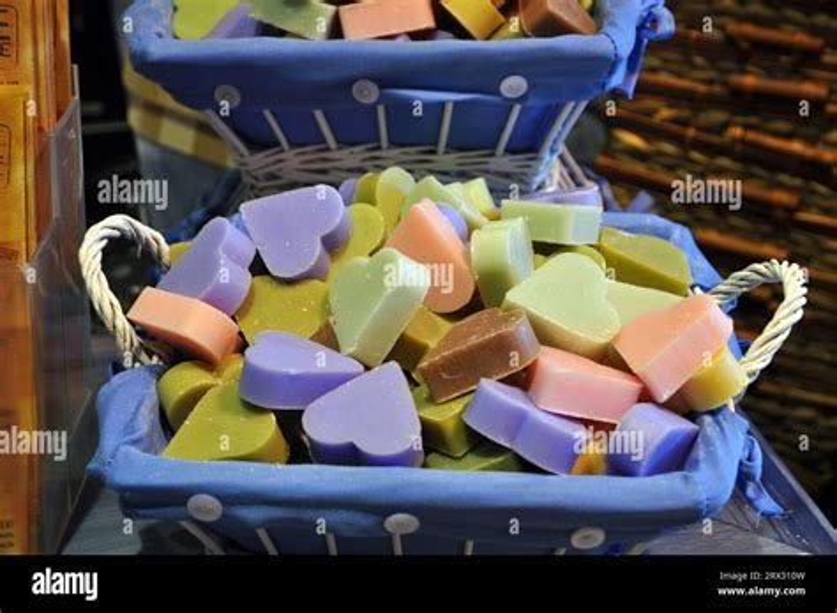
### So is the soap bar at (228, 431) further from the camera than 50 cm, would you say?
Yes.

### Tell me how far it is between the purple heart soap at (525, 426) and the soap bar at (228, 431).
That's roughly 15.2 cm.

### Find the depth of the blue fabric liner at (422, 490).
About 84.8 cm.

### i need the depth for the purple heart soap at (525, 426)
It's roughly 88.6 cm from the lens.

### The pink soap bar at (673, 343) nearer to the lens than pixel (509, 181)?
Yes.

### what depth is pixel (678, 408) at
Approximately 92.4 cm.

